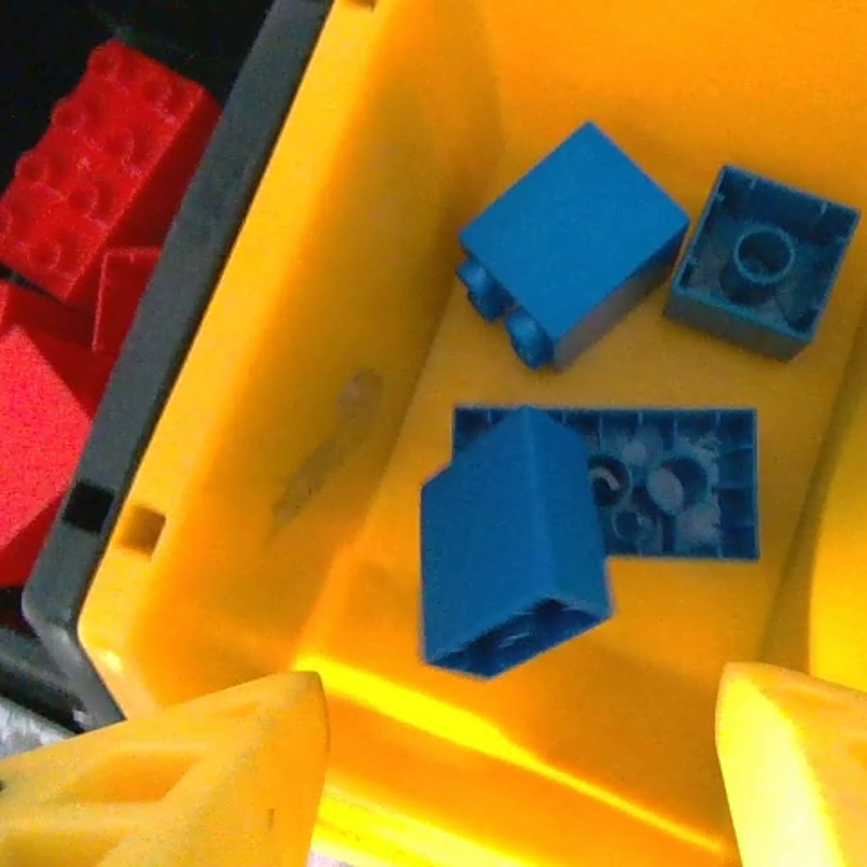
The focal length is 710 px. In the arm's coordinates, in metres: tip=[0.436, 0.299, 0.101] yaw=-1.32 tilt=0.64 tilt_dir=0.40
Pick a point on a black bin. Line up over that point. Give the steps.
Black bin: pixel (183, 286)
Where the gripper would land: (556, 643)
Error right in the image: about -0.050 m
Error up in the image: about 0.060 m
Image right, in the arm's axes = (cos(yaw), sin(yaw)) = (cos(-1.32), sin(-1.32)) = (0.248, -0.969)
Image up, in the arm's axes = (-sin(yaw), cos(yaw)) = (0.969, 0.248)
Move = error right * image right + error up * image up = -0.050 * (0.248, -0.969) + 0.060 * (0.969, 0.248) = (0.046, 0.063) m
New position = tip + move = (0.436, 0.299) + (0.046, 0.063) = (0.482, 0.362) m
Distance to move = sqrt(0.046^2 + 0.063^2) = 0.078 m
Lined up before the move (within 0.02 m)? 0.078 >= 0.02, so no
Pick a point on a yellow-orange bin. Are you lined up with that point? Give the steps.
Yellow-orange bin: pixel (387, 181)
Where the gripper would land: (556, 643)
Error right in the image: about -0.023 m
Error up in the image: about 0.084 m
Image right, in the arm's axes = (cos(yaw), sin(yaw)) = (cos(-1.32), sin(-1.32)) = (0.248, -0.969)
Image up, in the arm's axes = (-sin(yaw), cos(yaw)) = (0.969, 0.248)
Move = error right * image right + error up * image up = -0.023 * (0.248, -0.969) + 0.084 * (0.969, 0.248) = (0.076, 0.043) m
New position = tip + move = (0.436, 0.299) + (0.076, 0.043) = (0.512, 0.342) m
Distance to move = sqrt(0.076^2 + 0.043^2) = 0.087 m
Lined up (within 0.02 m)? 0.087 >= 0.02, so no
